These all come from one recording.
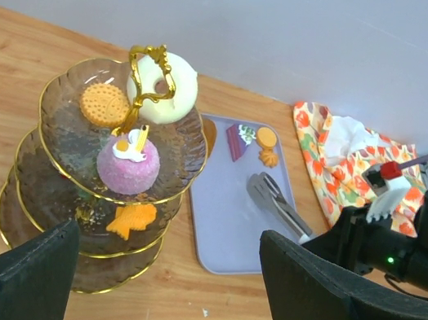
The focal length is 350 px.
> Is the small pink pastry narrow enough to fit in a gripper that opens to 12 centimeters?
Yes.
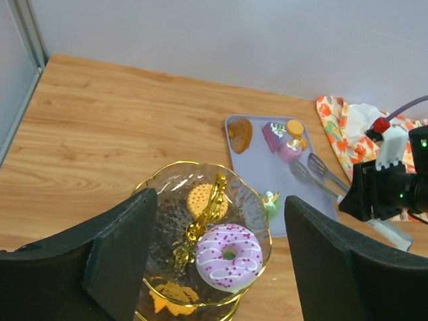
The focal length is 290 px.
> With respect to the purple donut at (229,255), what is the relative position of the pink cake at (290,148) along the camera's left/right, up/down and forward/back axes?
Right 15 centimeters, up 12 centimeters, forward 39 centimeters.
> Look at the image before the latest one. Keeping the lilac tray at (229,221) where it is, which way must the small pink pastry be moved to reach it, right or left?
Right.
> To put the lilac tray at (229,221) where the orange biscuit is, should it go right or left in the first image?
Left.
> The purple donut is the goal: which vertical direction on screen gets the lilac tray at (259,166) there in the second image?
Down.
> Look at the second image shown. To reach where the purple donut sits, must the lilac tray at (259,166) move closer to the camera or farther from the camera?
Closer.
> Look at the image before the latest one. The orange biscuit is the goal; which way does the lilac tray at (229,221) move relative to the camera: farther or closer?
Closer.
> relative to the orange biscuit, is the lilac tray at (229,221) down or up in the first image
Down.
